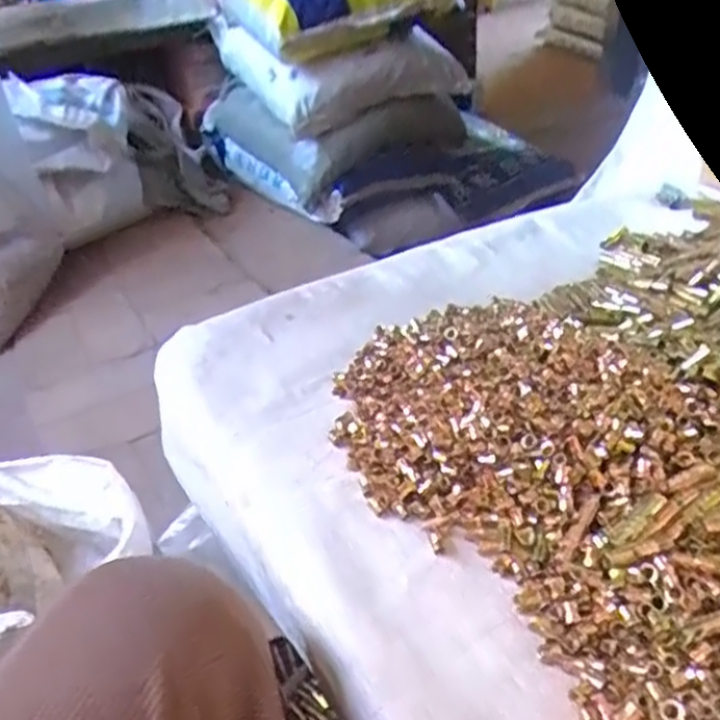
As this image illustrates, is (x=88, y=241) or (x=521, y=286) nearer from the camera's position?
(x=521, y=286)

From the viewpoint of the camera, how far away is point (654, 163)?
799 mm

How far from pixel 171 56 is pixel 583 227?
1.220 m

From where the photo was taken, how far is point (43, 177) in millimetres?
1567

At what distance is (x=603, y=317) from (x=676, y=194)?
0.849 feet

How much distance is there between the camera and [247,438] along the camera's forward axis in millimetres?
510

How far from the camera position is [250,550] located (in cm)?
45.5

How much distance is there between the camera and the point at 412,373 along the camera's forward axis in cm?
53.7

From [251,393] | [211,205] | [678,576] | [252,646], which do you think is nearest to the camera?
[252,646]

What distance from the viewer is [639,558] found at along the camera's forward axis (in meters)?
0.392

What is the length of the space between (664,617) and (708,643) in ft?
0.072

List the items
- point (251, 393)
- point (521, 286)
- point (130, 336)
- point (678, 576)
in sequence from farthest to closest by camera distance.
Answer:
1. point (130, 336)
2. point (521, 286)
3. point (251, 393)
4. point (678, 576)

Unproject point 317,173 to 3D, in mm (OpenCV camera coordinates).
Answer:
(-92, -408, 1633)

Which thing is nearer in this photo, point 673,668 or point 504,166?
point 673,668

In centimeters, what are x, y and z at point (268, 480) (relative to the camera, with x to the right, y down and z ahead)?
(-5.8, 7.7, 48.0)

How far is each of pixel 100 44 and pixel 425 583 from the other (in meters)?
1.310

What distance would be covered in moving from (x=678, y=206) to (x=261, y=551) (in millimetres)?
541

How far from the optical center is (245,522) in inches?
18.08

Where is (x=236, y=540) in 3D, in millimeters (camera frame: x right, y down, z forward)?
(-75, 110, 457)

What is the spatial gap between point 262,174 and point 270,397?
4.586ft

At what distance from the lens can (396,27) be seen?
5.049 feet

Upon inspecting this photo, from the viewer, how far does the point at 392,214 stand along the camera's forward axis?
174.4 centimetres

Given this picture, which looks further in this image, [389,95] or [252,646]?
[389,95]
